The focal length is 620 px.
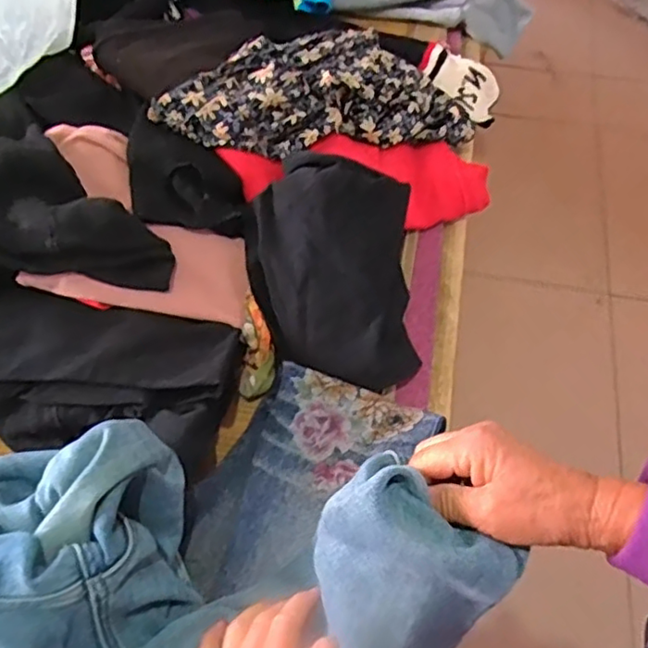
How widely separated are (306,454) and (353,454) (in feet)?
0.144

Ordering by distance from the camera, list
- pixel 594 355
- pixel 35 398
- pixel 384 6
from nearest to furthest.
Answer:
pixel 35 398
pixel 384 6
pixel 594 355

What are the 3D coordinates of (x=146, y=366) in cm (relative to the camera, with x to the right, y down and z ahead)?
(-16.5, 3.9, 57.9)

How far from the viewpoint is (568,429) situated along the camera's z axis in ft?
4.835

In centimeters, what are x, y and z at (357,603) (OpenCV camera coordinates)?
(1.9, 15.9, 35.5)

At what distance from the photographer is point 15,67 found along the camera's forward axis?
2.384 ft

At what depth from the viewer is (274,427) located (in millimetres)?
591

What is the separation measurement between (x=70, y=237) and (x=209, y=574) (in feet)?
1.095

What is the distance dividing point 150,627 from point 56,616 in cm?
7.9

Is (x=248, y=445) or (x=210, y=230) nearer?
(x=248, y=445)

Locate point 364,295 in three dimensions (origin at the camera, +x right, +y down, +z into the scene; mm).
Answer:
(40, -28, 616)

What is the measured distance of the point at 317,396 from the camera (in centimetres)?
60.3

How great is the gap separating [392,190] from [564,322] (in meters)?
0.972

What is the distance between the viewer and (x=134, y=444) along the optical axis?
46.8cm

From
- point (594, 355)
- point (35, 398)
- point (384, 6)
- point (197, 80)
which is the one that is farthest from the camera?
point (594, 355)

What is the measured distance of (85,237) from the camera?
1.931 feet

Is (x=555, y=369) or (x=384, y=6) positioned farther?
(x=555, y=369)

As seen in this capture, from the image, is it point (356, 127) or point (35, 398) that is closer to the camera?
point (35, 398)

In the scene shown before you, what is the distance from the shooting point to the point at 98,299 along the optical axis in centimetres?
60.6

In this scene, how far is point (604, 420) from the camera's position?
1.446 meters

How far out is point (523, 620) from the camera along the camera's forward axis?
1220 millimetres

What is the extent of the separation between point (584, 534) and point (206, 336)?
1.247ft

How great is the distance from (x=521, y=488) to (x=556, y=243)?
143.2 centimetres
